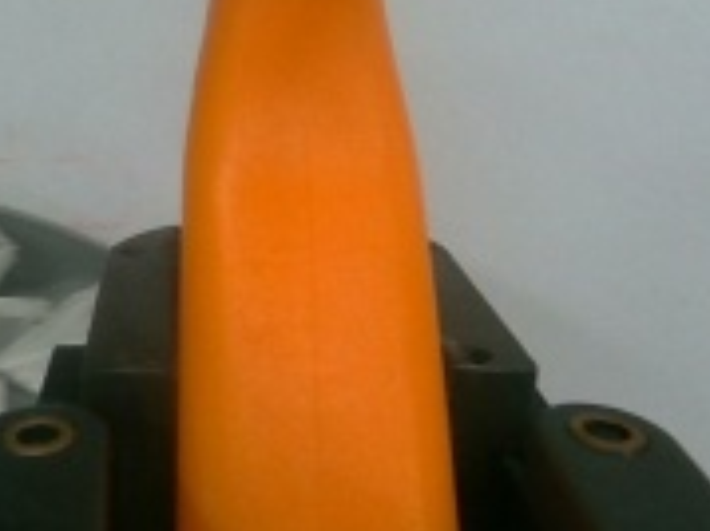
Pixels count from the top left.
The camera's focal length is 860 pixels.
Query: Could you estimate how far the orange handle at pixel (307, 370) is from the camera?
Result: Its depth is about 7.6 cm.
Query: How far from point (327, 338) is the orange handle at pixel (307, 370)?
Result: Somewhere around 0.4 cm.
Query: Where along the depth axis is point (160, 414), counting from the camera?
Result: I'd estimate 7.7 cm.
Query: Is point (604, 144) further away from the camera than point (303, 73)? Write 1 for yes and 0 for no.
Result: 1
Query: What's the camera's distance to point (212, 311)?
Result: Maybe 7.8 cm.
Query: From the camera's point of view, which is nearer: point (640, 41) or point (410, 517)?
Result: Going with point (410, 517).
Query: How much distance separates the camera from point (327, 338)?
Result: 7.7 cm.
